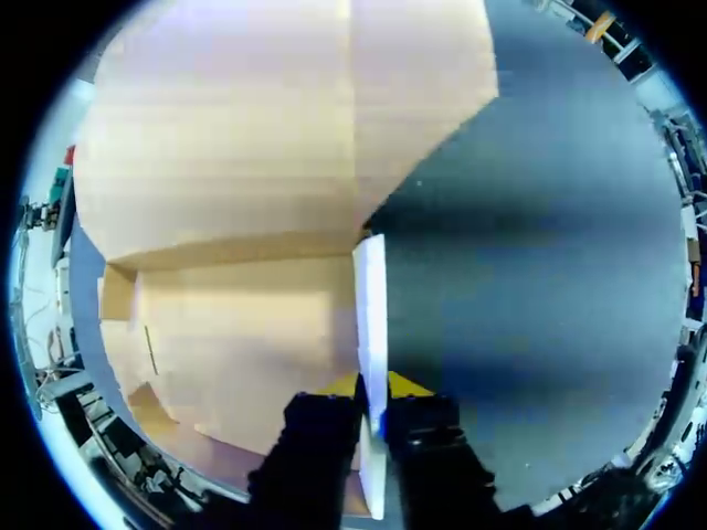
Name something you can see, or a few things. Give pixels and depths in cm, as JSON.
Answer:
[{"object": "upright side wall", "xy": [371, 320], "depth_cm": 7.7}]

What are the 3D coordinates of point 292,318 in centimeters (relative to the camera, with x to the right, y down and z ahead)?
(-4.0, 1.8, 11.4)

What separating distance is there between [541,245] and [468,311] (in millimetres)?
59

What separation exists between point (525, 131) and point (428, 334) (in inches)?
5.50

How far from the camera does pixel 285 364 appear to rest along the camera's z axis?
0.382 feet

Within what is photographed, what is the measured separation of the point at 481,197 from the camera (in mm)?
104

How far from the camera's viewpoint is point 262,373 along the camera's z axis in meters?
0.118

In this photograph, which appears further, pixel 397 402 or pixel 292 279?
pixel 292 279

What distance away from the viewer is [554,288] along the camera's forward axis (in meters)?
0.102

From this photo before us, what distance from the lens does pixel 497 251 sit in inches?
4.11

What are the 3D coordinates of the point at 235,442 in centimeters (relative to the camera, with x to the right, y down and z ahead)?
(-9.8, 11.7, 11.9)

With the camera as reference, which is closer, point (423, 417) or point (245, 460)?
point (423, 417)

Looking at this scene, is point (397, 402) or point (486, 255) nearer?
point (397, 402)

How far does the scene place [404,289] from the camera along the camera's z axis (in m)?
0.109

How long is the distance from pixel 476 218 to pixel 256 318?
127mm

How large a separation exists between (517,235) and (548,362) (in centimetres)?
8.0

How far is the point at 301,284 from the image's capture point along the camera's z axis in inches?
4.39

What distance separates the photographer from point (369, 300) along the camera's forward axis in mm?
77
